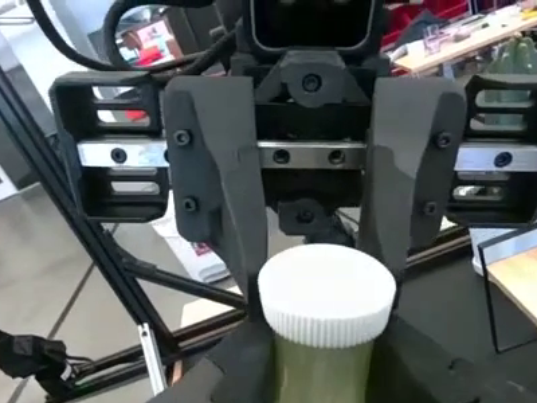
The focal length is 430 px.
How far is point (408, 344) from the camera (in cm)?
7.8
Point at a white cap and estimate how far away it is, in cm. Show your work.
Location: (325, 284)
Endpoints: (261, 296), (394, 296)
Span in pixels = 394 − 261 = 133 px
Actual span ≈ 2.7 cm
Distance = focal length × actual span ÷ span in pixels = 430 × 2.7 ÷ 133 = 8.7 cm
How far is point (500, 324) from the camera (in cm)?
62.6
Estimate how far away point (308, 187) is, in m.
0.172
